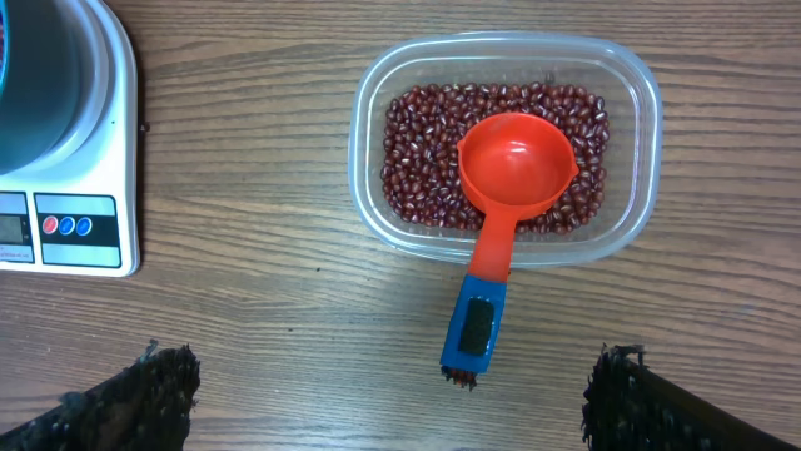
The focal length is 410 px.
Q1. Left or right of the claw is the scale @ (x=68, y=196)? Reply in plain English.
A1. Left, as far as I can tell.

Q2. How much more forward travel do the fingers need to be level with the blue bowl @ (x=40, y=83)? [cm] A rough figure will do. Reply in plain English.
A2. 17 centimetres along the approach axis.

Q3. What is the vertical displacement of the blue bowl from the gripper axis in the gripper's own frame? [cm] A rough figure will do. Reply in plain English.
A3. Jog 5 centimetres up.

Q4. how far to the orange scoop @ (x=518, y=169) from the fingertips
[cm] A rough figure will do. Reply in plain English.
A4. 19 centimetres in a straight line.

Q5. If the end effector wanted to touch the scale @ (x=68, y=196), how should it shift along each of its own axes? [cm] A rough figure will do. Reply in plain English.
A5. Move 25 centimetres to the left, 3 centimetres down and 21 centimetres forward.

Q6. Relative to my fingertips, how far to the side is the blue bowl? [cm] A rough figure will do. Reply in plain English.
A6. About 21 centimetres to the left, I think.

